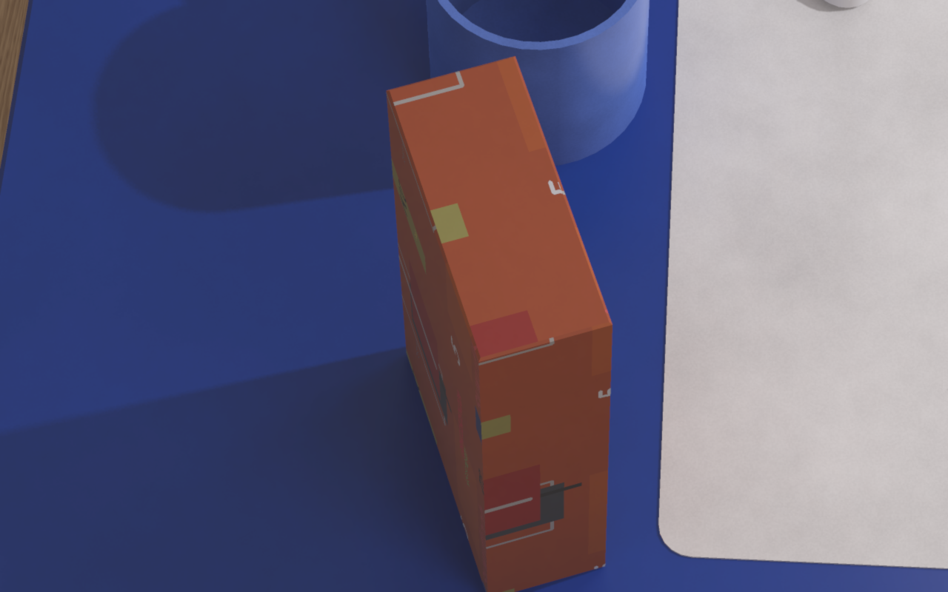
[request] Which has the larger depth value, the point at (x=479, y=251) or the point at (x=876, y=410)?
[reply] The point at (x=876, y=410).
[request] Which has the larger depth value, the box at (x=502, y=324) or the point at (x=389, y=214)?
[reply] The point at (x=389, y=214).
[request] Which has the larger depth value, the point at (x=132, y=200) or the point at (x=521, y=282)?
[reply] The point at (x=132, y=200).
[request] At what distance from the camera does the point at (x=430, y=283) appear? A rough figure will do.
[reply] 111 cm.
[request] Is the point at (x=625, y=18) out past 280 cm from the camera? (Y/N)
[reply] N.
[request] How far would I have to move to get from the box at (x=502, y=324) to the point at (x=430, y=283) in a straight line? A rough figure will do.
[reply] 7 cm.
